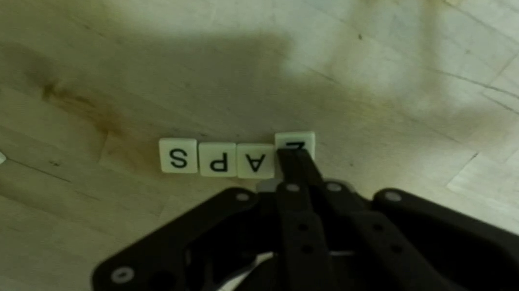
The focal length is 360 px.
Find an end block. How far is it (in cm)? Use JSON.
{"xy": [294, 138], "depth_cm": 17.2}
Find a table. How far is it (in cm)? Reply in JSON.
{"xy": [373, 67], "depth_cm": 15.4}
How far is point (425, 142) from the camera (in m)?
0.169
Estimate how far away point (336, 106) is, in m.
0.164
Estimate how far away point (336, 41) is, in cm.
14.9
